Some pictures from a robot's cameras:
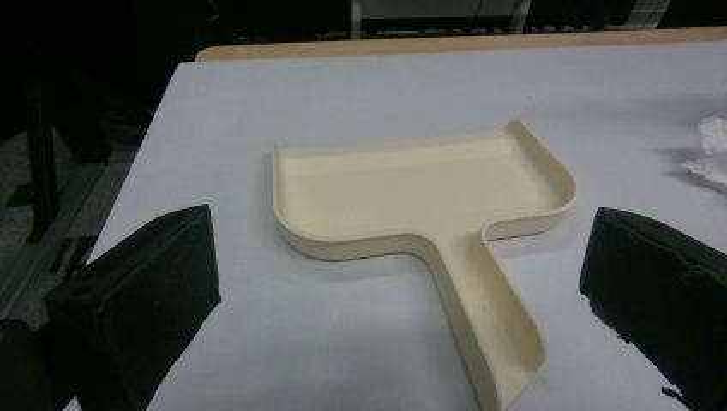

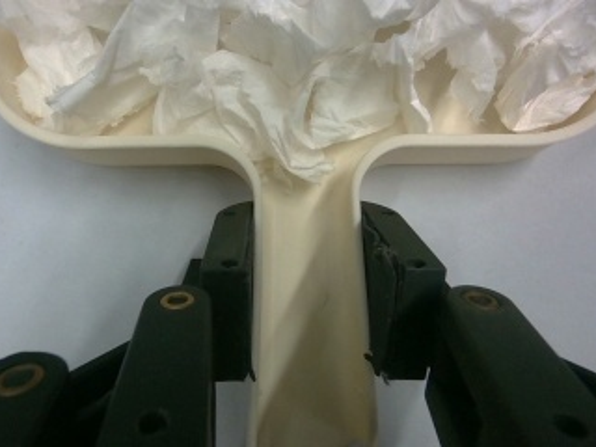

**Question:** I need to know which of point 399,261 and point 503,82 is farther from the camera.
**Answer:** Point 503,82

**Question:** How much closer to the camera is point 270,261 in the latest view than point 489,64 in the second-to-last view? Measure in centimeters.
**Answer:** 28.4cm

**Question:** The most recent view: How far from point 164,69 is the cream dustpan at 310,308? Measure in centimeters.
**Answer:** 6.5cm

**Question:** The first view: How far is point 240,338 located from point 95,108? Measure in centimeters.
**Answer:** 134.5cm

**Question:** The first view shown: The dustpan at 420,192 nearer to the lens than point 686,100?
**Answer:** Yes

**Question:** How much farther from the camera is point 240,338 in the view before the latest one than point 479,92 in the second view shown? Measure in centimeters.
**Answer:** 6.5cm

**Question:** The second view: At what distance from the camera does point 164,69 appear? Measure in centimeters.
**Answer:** 9.2cm

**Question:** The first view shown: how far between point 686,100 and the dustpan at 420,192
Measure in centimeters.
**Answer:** 28.5cm

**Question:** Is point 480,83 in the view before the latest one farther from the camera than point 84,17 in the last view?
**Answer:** Yes

